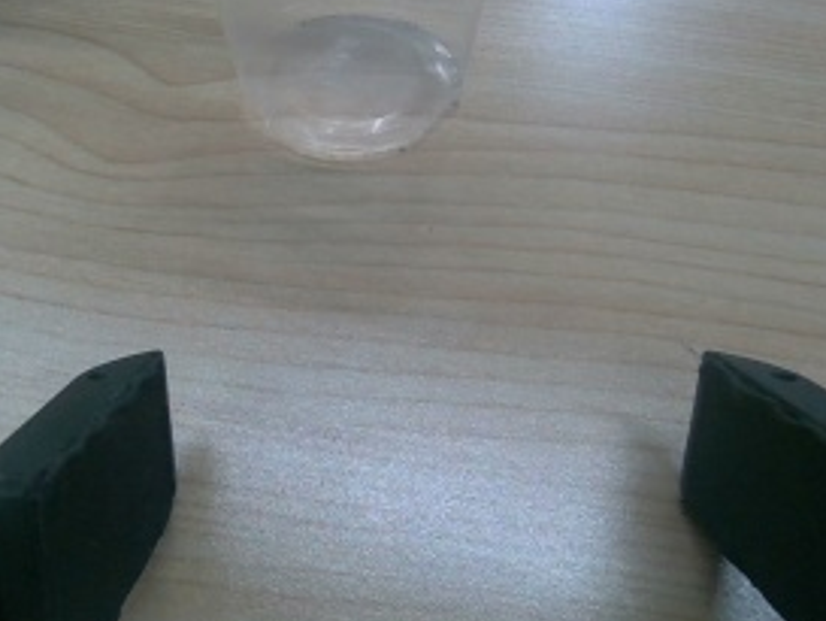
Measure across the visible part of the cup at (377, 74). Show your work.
True size ~ 5.0 cm
Opposite edges: (240, 74), (461, 74)
Apparent size = 461 - 240 = 221 px
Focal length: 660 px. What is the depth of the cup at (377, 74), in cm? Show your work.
Depth = focal length * true size / apparent size = 660 * 5.0 / 221 = 14.9 cm
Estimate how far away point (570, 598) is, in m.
0.097
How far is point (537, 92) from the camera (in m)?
0.147
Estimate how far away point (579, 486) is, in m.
0.105
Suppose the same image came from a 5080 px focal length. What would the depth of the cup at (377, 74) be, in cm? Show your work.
Depth = focal length * true size / apparent size = 5080 * 5.0 / 221 = 114.9 cm
